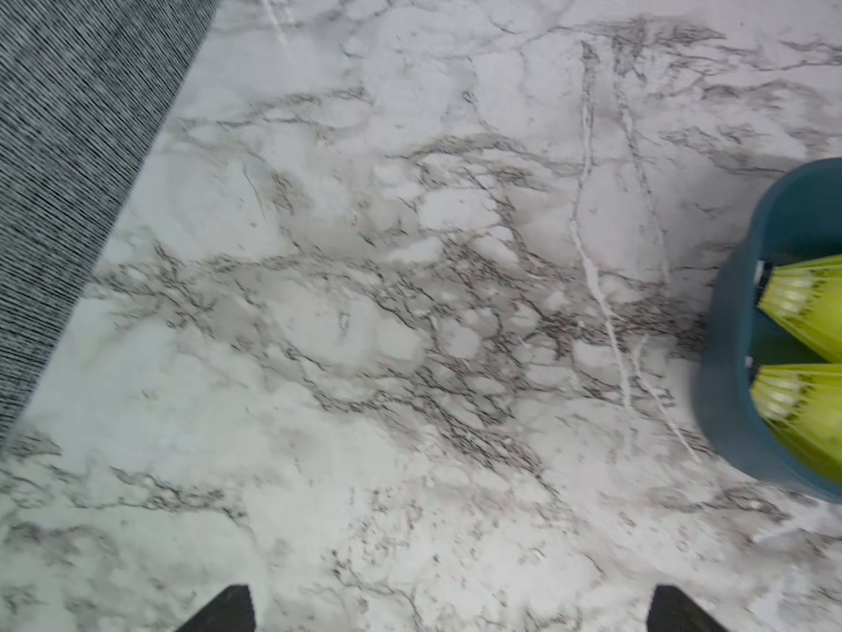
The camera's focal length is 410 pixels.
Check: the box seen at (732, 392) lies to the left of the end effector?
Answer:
nope
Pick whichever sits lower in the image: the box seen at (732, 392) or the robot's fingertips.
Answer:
the robot's fingertips
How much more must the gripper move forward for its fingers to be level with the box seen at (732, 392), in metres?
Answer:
about 0.102 metres
